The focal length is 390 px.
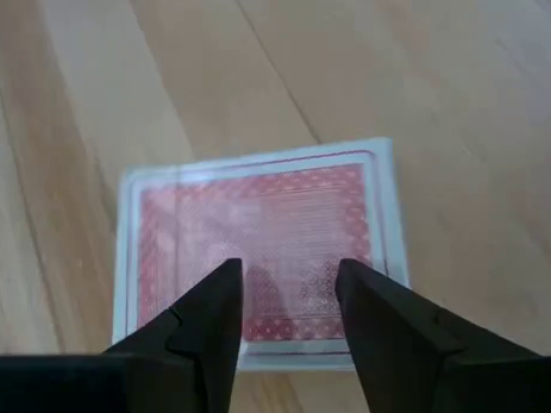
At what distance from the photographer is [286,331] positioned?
0.369 ft

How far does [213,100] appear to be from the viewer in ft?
0.479

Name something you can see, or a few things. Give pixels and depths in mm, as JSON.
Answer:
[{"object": "pink-backed card", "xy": [260, 236], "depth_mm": 126}]

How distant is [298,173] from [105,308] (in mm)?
84

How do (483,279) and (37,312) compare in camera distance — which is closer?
(483,279)

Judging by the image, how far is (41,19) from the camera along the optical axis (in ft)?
0.567

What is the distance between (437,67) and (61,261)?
0.153 metres

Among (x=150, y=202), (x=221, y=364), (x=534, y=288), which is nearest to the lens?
(x=221, y=364)

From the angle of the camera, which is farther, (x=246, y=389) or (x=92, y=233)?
(x=92, y=233)

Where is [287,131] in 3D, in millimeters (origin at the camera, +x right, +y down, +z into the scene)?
(4, -27, 137)

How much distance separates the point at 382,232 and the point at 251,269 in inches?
1.66

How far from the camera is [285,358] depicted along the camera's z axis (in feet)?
0.366

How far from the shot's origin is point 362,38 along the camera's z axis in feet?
0.458

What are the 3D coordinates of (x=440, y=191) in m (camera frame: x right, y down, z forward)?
(0.052, -0.005, 0.123)

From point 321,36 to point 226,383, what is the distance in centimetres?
12.1

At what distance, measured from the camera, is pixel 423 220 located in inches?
4.81

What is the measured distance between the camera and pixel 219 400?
0.073 meters

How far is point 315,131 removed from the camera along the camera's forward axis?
13.5cm
